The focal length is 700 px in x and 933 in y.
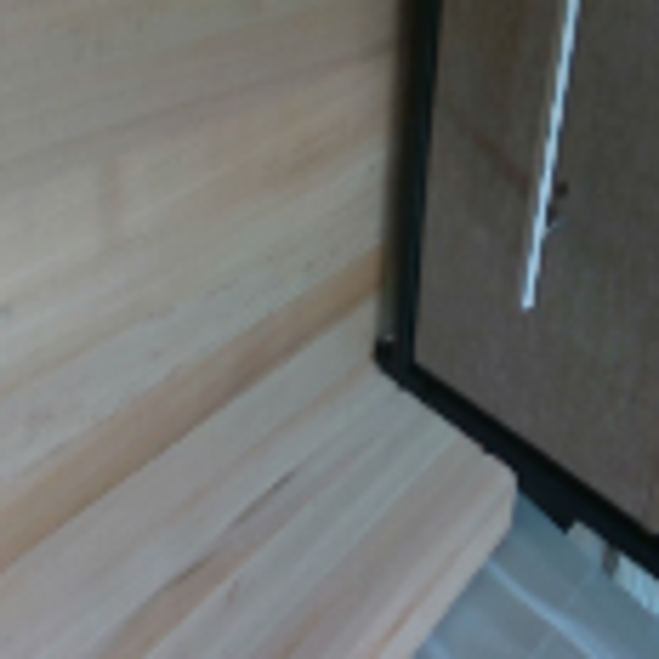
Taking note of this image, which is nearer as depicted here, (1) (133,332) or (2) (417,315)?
(1) (133,332)

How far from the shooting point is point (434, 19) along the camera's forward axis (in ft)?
1.531

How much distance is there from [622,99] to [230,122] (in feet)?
0.727

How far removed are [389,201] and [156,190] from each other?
8.07 inches

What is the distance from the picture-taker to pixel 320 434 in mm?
527

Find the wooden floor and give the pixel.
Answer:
[184, 326]

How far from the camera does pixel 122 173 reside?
34.7 centimetres

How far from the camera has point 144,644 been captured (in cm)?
43.9

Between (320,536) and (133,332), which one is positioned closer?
(133,332)

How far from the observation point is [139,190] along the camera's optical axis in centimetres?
35.7

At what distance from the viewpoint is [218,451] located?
0.446 metres

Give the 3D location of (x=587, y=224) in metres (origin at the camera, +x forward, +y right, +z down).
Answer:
(0.435, 0.158, -0.048)

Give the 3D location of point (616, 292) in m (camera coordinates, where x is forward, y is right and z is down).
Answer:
(0.430, 0.173, -0.017)

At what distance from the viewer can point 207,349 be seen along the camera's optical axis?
417 mm

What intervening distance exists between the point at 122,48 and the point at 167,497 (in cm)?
19.8

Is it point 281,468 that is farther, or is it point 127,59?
point 281,468

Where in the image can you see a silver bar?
(553,133)

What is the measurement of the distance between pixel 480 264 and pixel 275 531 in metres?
0.205

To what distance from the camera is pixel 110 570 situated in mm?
405
